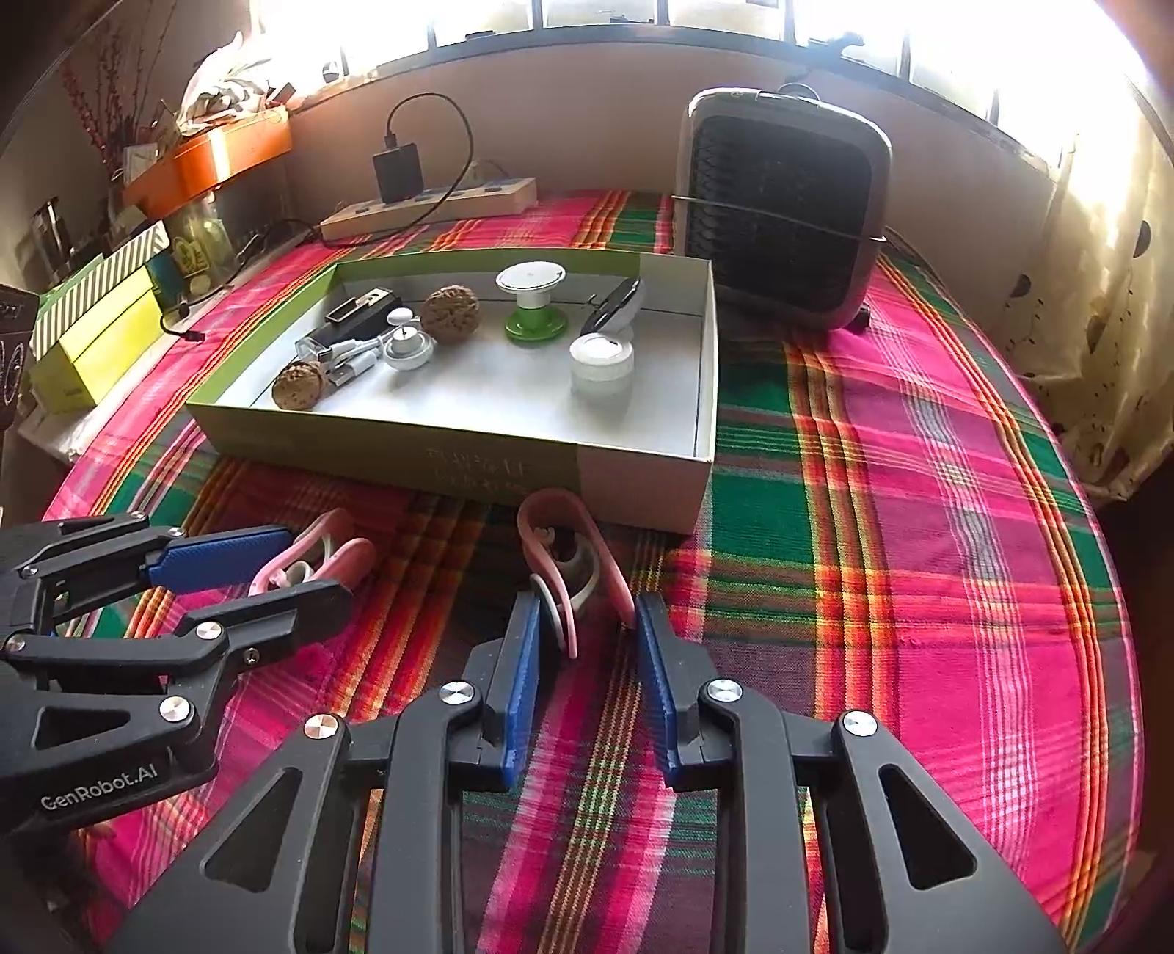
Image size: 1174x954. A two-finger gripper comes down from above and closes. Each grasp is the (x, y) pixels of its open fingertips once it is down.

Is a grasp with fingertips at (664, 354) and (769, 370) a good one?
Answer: No

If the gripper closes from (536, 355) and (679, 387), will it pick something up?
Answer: Yes

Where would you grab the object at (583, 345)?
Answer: [[535, 364], [677, 341]]

